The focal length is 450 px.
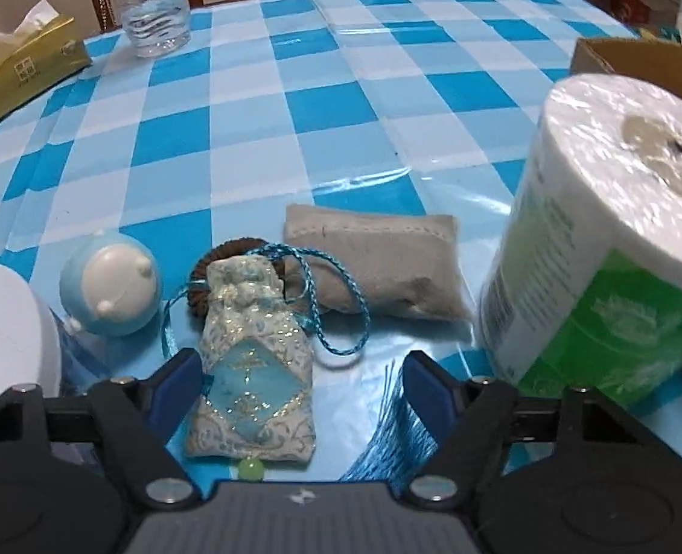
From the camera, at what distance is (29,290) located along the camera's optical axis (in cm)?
12.0

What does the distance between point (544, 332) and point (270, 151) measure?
0.632 feet

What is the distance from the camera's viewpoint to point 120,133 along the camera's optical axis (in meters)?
0.28

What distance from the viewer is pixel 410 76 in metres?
0.32

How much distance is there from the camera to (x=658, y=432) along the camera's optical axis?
5.96 inches

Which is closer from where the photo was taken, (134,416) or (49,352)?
(134,416)

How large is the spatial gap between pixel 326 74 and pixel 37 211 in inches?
9.11

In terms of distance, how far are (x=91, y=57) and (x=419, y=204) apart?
15.28 inches

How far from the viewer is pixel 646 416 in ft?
0.51

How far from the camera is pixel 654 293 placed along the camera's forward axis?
95 millimetres

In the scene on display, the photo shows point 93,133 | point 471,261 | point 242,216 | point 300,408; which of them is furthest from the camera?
point 93,133

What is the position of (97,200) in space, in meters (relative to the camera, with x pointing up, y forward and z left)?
(0.046, 0.244, 0.148)

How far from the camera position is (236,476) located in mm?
153

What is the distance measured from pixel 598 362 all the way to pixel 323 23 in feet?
1.26

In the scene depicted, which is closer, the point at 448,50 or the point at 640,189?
the point at 640,189

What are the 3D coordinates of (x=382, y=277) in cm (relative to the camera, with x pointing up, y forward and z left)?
(0.0, 17.6, -1.6)

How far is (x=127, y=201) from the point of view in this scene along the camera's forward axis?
242 mm

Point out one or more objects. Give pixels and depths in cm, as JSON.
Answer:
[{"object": "small blue-white toy", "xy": [111, 289], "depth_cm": 15.9}, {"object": "tissue pack", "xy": [23, 69], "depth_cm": 31.3}, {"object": "brocade sachet pouch", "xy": [256, 365], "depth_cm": 15.5}, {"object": "paper roll", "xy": [627, 256], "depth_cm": 9.5}, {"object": "beige cloth pillow", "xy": [379, 271], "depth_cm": 17.6}]
